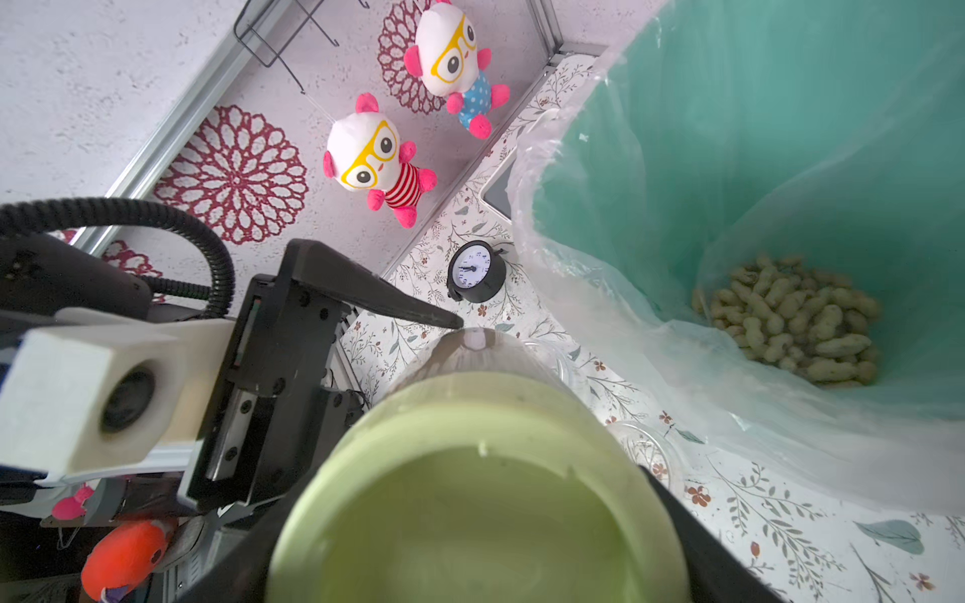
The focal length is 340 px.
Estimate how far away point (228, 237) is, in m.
0.58
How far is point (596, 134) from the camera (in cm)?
22.4
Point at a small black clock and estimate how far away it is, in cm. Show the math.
Pixel: (477, 267)
Opposite edges: (473, 302), (480, 240)
Apparent size = √((480 - 473)² + (302 - 240)²) = 62 px
Real size ≈ 9.3 cm
Depth = focal length × real size / apparent size = 340 × 9.3 / 62 = 51.0 cm
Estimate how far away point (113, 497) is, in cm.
59.1
